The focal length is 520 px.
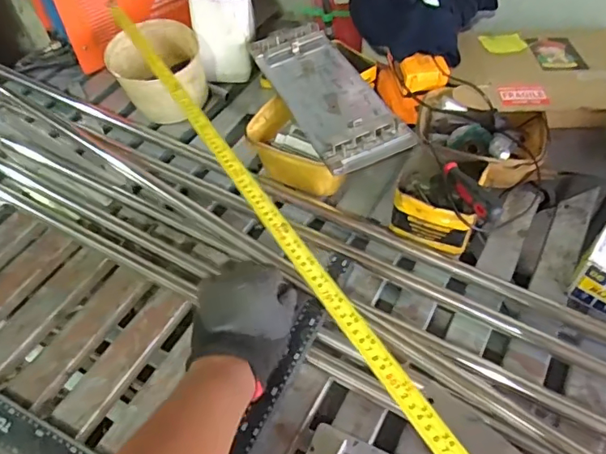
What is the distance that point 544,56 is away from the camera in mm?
931

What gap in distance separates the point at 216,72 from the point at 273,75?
0.14 metres

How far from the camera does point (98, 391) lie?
644 mm

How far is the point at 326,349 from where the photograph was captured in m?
0.65

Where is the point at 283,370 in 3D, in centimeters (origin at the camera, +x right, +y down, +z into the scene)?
(-2.4, 17.3, 62.8)

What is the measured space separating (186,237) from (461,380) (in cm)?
43.5

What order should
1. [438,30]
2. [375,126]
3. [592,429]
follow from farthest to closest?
[438,30]
[375,126]
[592,429]

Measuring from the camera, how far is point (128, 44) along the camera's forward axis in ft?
3.26

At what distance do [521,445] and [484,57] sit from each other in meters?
0.66

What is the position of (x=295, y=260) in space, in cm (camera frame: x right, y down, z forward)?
(-0.8, 3.4, 52.2)

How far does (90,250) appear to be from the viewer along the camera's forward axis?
0.78 metres

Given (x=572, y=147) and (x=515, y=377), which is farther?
(x=572, y=147)

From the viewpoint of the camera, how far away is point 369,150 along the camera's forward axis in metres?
0.75

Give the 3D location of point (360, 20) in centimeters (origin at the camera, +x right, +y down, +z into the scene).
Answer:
(10.0, -35.6, 89.5)

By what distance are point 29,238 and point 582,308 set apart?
0.80 metres

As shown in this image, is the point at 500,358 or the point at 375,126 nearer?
the point at 500,358

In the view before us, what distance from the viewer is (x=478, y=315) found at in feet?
2.25

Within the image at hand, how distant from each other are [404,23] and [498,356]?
0.54 m

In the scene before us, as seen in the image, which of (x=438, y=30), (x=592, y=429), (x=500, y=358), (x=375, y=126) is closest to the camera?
(x=592, y=429)

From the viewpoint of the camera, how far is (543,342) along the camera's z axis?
65.9 centimetres

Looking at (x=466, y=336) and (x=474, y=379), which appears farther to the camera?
(x=466, y=336)

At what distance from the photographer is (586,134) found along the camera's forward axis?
0.84m

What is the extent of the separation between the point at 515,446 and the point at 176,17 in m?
0.85
